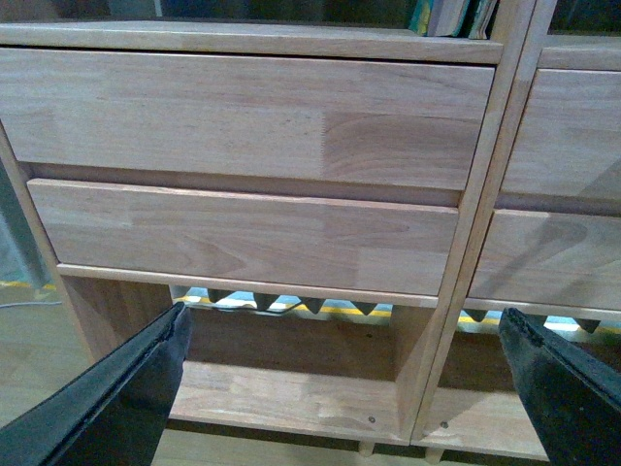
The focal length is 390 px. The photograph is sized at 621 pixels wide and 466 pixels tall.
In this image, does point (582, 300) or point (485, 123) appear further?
point (582, 300)

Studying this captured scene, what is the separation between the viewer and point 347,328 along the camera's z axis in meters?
0.979

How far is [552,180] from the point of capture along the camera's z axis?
421 millimetres

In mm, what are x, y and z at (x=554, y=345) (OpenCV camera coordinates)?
(52, 23, 82)

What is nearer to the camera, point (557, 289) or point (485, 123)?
point (485, 123)

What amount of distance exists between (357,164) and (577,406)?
14.73 inches

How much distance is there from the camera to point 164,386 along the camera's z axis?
8.6 cm

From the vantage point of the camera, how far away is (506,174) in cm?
42.3

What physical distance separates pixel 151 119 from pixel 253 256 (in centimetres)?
20.7

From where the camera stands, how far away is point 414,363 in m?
0.656

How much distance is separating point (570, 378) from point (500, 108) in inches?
14.61

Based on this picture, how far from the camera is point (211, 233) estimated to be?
50.7 cm

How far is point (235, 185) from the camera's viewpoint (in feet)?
1.558

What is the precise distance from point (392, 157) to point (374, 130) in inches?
1.46

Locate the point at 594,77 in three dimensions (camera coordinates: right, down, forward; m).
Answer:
(0.269, -0.153, 0.363)

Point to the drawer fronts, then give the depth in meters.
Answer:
[251,116], 0.415 meters

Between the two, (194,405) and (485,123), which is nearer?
(485,123)

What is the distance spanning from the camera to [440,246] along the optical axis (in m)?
0.479
